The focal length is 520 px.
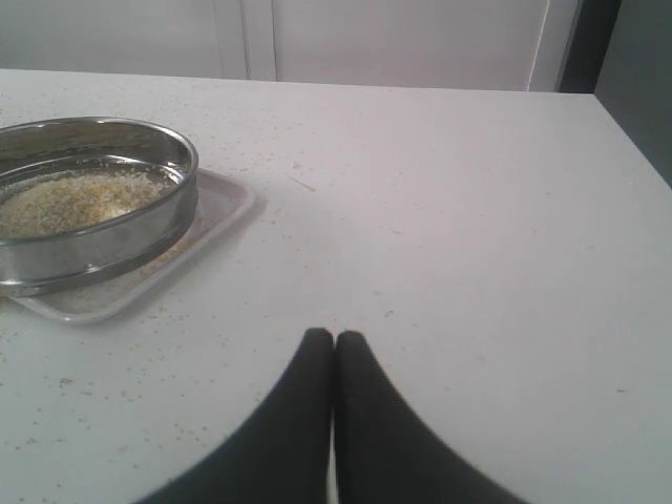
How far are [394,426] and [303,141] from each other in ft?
1.685

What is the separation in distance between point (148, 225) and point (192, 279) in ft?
0.167

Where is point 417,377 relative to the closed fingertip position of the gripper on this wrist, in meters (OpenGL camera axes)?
(0.050, -0.057, -0.192)

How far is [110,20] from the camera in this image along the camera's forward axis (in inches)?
33.18

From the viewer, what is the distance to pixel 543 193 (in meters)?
0.479

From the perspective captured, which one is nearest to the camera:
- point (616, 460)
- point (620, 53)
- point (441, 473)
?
point (441, 473)

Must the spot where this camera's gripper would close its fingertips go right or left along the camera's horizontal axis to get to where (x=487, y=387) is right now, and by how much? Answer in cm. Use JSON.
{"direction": "right", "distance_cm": 9.1}

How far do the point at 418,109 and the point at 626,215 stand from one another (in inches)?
10.87

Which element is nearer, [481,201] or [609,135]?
[481,201]

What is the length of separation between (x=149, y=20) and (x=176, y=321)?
65.6 centimetres

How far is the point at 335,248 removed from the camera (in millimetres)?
415

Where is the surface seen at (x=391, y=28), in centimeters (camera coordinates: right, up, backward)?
(8.8, 31.2, -81.0)

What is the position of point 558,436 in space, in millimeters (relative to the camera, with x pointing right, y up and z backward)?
(120, -111, -281)

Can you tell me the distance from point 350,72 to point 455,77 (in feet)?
0.560

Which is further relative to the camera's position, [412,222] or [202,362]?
[412,222]

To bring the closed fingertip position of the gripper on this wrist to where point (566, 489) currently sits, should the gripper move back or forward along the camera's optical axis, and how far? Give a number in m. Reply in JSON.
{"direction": "forward", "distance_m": 0.136}

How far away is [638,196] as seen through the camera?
476mm

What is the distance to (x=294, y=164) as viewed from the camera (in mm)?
529

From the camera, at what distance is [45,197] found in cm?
45.9

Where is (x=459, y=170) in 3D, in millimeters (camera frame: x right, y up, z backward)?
(124, 59, -516)

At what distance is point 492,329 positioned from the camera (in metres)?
0.344

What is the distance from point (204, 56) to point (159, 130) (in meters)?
0.448

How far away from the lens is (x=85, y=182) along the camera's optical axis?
47.6cm

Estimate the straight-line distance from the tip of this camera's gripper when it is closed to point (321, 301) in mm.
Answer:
246

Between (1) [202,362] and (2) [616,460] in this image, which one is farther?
(1) [202,362]

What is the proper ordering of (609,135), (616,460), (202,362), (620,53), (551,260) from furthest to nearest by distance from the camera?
(620,53), (609,135), (551,260), (202,362), (616,460)

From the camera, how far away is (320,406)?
85 millimetres
